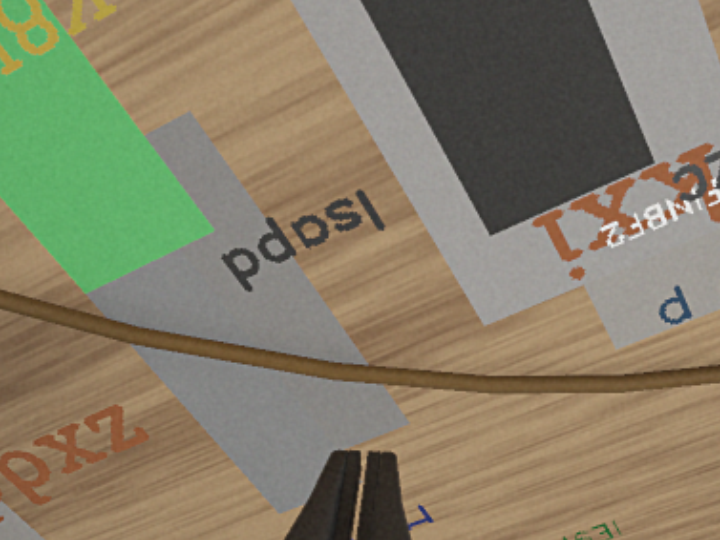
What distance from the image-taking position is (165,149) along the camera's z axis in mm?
158

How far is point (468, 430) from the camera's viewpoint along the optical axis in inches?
7.53

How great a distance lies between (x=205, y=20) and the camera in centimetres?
14.3

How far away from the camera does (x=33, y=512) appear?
0.718 feet

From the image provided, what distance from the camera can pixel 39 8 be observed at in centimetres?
14.5

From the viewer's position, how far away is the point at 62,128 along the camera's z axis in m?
0.158

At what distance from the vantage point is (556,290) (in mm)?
168

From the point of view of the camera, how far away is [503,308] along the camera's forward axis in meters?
0.171
